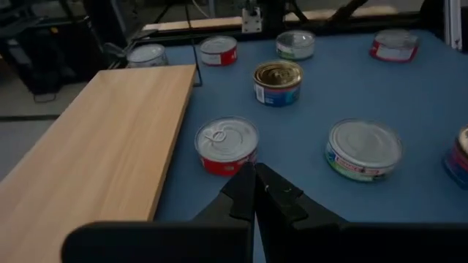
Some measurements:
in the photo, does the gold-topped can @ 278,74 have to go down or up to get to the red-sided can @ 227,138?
Down.
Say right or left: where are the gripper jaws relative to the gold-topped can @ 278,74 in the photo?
Left.
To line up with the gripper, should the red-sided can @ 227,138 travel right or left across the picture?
Right.
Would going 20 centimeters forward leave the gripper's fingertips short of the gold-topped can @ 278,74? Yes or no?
Yes.
